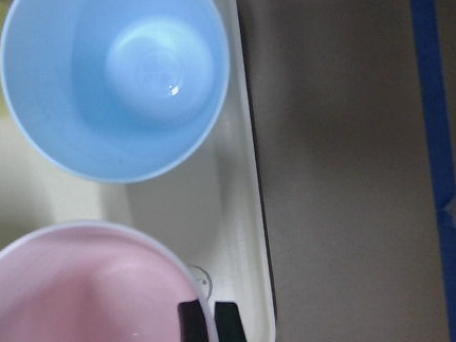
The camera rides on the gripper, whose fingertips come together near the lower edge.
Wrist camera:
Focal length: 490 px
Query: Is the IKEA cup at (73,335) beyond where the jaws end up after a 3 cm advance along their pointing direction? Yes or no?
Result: Yes.
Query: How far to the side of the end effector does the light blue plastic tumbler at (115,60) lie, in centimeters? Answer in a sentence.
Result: The lateral offset of the light blue plastic tumbler at (115,60) from the gripper fingertips is 3.9 cm left.
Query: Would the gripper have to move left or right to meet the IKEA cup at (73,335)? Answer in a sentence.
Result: In this image, the IKEA cup at (73,335) sits on the gripper's left.
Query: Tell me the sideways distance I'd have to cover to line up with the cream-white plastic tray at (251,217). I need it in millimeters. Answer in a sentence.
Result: The TCP must translate sideways to align with the cream-white plastic tray at (251,217), by 26 mm right.
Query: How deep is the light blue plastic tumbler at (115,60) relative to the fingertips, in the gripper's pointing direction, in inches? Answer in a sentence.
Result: For the fingertips to be even with the light blue plastic tumbler at (115,60), the arm must advance 3.4 in.
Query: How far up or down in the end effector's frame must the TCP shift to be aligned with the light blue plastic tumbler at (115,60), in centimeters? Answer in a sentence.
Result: The TCP, moving up or down in the tool frame to center on the light blue plastic tumbler at (115,60), needs to go 9.4 cm up.
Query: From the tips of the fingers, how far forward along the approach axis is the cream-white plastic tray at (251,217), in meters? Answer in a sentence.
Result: Moving straight along its axis, the tool tip reaches the level of the cream-white plastic tray at (251,217) after 0.081 m.
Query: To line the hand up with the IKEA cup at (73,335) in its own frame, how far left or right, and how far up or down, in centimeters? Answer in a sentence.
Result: To line the gripper up with the IKEA cup at (73,335) in its own frame, it should move 5.3 cm left and 2.3 cm down.
